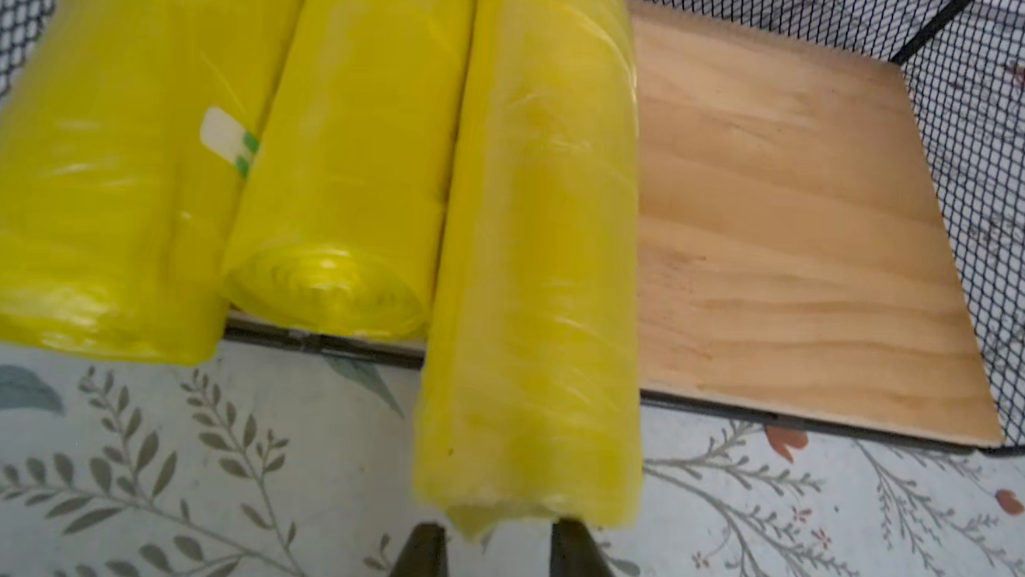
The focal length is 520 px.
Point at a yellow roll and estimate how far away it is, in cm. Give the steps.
Pixel: (535, 241)
Opposite edges: (442, 244), (636, 242)
Size in pixels = √((636 - 442)² + (244 - 242)²) = 194 px
True size ≈ 4.3 cm
Distance = focal length × true size / size in pixels = 520 × 4.3 / 194 = 11.5 cm
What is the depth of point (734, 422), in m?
0.161
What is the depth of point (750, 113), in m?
0.195
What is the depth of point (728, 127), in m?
0.191
